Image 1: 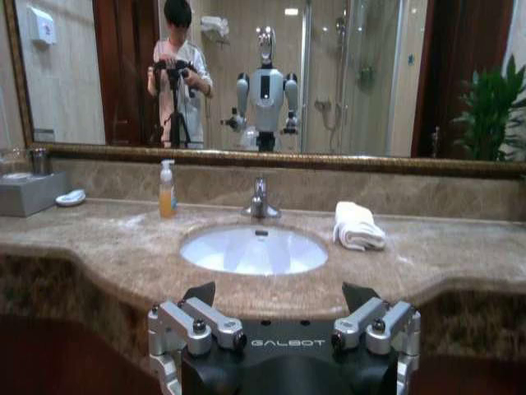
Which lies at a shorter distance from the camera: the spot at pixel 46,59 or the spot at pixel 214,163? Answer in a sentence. Of the two, the spot at pixel 46,59 and the spot at pixel 214,163, the one nearest the camera is the spot at pixel 214,163.
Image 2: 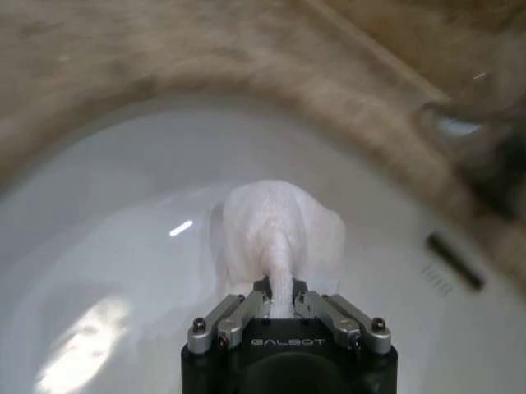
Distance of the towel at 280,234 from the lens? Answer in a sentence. From the look of it, the towel at 280,234 is 0.7 feet from the camera.
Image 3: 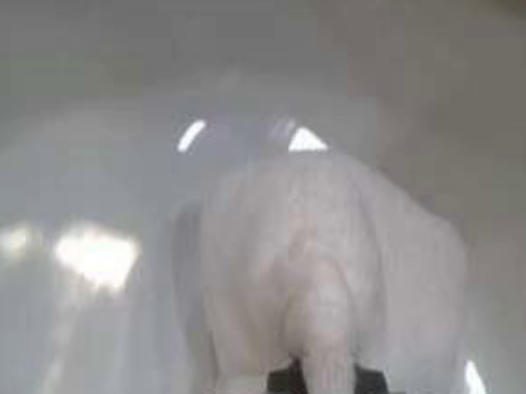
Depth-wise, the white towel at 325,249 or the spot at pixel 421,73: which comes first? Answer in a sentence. Checking the white towel at 325,249 against the spot at pixel 421,73, the one with less depth is the white towel at 325,249.
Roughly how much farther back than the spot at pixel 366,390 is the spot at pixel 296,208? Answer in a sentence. The difference in camera distance, the spot at pixel 296,208 minus the spot at pixel 366,390, is 0.1 feet.
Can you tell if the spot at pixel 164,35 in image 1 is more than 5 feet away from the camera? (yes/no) Yes.
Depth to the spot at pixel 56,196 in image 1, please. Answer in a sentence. The spot at pixel 56,196 in image 1 is at a depth of 3.5 feet.
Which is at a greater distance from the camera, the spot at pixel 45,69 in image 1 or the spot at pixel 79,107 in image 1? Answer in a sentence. Of the spot at pixel 45,69 in image 1 and the spot at pixel 79,107 in image 1, the one sitting further away is the spot at pixel 79,107 in image 1.
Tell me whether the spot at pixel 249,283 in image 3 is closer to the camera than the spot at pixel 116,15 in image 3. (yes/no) Yes.
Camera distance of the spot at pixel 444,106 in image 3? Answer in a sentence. The spot at pixel 444,106 in image 3 appears at a camera distance of 1.0 feet.
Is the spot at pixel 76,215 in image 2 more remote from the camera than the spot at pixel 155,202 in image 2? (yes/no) No.
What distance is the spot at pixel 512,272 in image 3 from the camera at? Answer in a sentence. The camera is separated from the spot at pixel 512,272 in image 3 by 1.0 feet.
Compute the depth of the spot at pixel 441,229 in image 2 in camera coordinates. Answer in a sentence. From the look of it, the spot at pixel 441,229 in image 2 is 0.7 feet from the camera.
